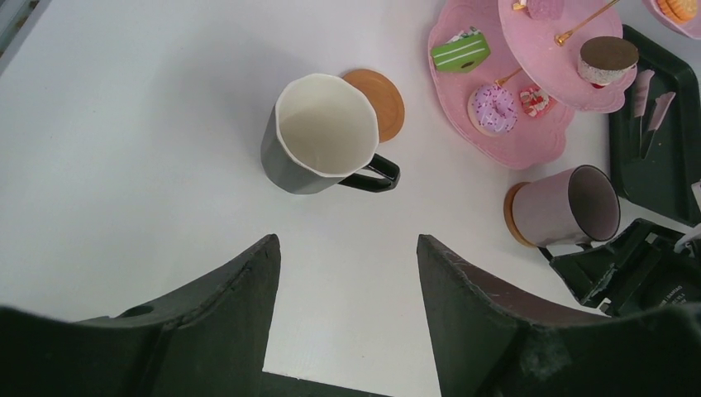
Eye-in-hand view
Which thirds line would the sprinkled doughnut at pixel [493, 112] have to cross the centre of the frame to reach: left or right?
left
Could a small rightward step, from the camera's view, help line the gripper up with the sprinkled doughnut?
yes
